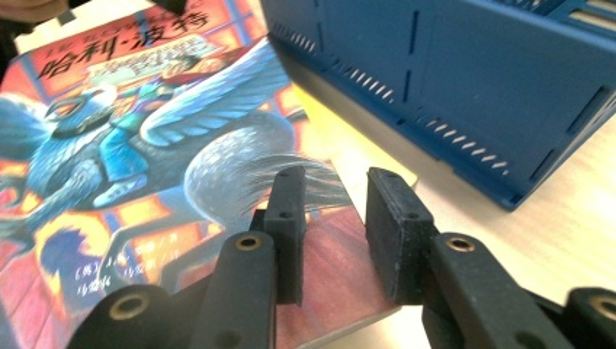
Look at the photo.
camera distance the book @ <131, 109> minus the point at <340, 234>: 0.069 m.
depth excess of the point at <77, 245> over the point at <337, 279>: 0.020 m.
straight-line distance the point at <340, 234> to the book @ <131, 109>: 0.133 m.
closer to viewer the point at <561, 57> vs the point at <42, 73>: The point at <561, 57>.
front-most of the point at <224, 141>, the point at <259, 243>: The point at <259, 243>.
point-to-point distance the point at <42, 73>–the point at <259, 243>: 0.205 m.
